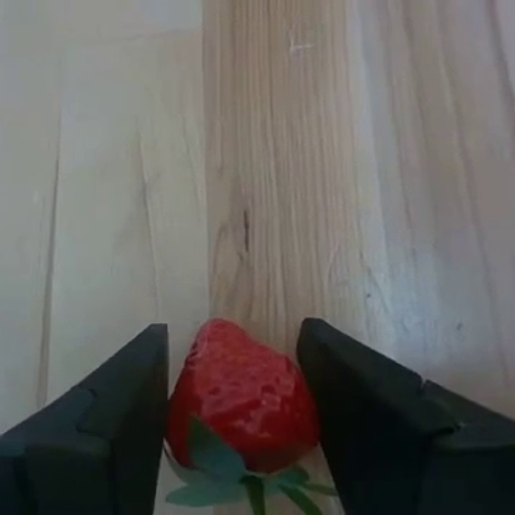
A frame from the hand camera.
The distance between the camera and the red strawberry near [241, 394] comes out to 9 cm.
